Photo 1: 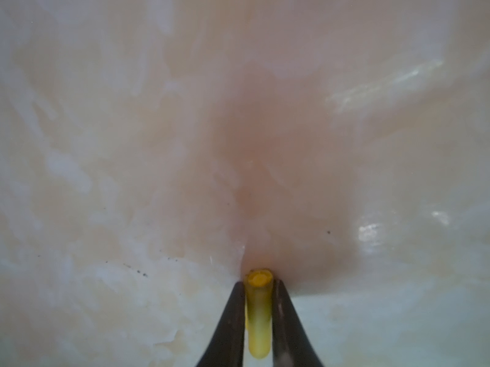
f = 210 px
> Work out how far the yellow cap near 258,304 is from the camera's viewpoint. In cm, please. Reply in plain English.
Relative to the camera, the yellow cap near 258,304 sits at a depth of 8.9 centimetres.
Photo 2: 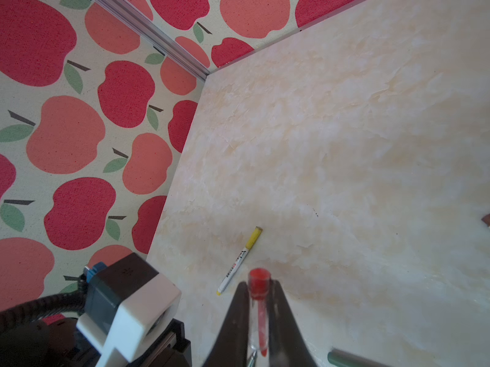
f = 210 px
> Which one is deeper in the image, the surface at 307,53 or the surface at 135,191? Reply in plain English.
Ranking the surface at 135,191 and the surface at 307,53 by depth, the farther comes out as the surface at 135,191.
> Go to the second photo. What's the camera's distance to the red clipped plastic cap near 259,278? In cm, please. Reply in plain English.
The depth of the red clipped plastic cap near 259,278 is 8.5 centimetres.
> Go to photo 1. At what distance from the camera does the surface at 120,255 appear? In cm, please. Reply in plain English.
Relative to the camera, the surface at 120,255 sits at a depth of 11.7 centimetres.
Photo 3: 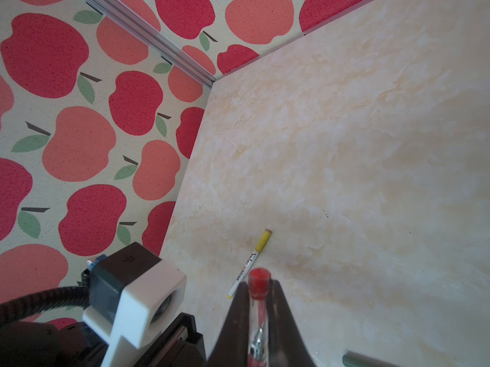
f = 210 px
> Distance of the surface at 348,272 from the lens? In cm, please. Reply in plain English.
From the look of it, the surface at 348,272 is 25.6 centimetres from the camera.
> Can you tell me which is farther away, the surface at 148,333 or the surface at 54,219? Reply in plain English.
Of the surface at 148,333 and the surface at 54,219, the more remote from the camera is the surface at 54,219.
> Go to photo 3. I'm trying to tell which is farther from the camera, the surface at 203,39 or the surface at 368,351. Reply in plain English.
For the surface at 203,39 versus the surface at 368,351, the deeper object is the surface at 203,39.
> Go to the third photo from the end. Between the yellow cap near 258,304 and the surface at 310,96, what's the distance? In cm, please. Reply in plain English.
In the real scene, the yellow cap near 258,304 and the surface at 310,96 are separated by 8.1 centimetres, point to point.
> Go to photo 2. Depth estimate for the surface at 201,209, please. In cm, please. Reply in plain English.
The depth of the surface at 201,209 is 51.5 centimetres.
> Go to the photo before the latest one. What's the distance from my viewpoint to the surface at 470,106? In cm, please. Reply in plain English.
The surface at 470,106 appears at a camera distance of 20.3 centimetres.
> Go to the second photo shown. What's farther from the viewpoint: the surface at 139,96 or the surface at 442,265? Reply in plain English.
Comparing the surface at 139,96 with the surface at 442,265, the object at greater depth is the surface at 139,96.
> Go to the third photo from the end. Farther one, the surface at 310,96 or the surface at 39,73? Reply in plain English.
Checking the surface at 310,96 against the surface at 39,73, the farther from the camera turns out to be the surface at 39,73.
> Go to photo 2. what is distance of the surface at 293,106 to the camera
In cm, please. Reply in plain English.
Relative to the camera, the surface at 293,106 sits at a depth of 38.8 centimetres.
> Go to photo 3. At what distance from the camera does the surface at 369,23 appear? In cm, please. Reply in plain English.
The surface at 369,23 appears at a camera distance of 32.4 centimetres.
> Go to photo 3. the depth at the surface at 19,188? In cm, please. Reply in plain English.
Along the camera's viewing axis, the surface at 19,188 is 50.8 centimetres out.
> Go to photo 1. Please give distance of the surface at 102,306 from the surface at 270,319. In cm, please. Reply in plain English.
The direct distance between the surface at 102,306 and the surface at 270,319 works out to 10.9 centimetres.
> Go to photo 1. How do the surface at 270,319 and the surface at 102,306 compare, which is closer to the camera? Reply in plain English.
Measured from the camera, the closer of the surface at 270,319 and the surface at 102,306 is the surface at 270,319.
